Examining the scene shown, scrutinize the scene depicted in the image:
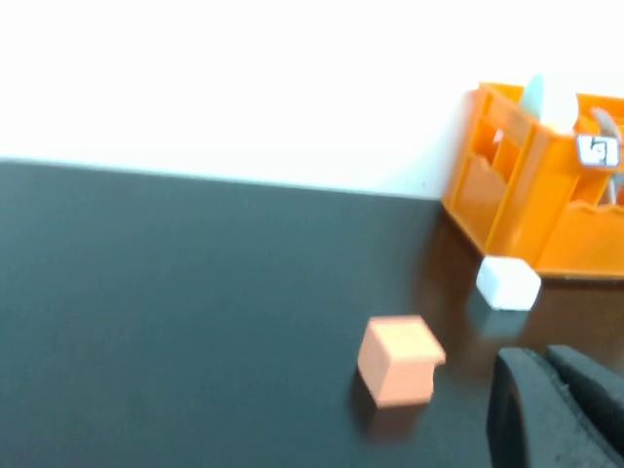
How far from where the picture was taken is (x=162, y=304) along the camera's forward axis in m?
0.407

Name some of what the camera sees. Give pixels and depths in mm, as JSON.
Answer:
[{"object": "orange cube", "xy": [400, 360], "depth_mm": 344}]

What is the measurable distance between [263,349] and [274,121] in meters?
0.275

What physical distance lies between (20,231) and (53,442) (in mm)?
213

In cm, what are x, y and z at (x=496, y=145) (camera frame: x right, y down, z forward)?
(18.3, -9.5, 57.8)

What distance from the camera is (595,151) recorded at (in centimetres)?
46.3

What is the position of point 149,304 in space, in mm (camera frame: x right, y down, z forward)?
(-109, 43, 405)

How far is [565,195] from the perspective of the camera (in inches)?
19.40

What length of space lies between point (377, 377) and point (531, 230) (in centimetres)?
23.2

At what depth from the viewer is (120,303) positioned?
15.76 inches

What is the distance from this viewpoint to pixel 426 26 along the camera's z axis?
555 millimetres

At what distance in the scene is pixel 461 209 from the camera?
0.599 metres

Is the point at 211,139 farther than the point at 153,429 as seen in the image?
Yes

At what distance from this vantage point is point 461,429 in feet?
1.165

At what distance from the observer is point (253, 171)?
23.89 inches

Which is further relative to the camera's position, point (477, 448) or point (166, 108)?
point (166, 108)

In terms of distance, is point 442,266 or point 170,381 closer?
point 170,381

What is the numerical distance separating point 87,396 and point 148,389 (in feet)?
0.107
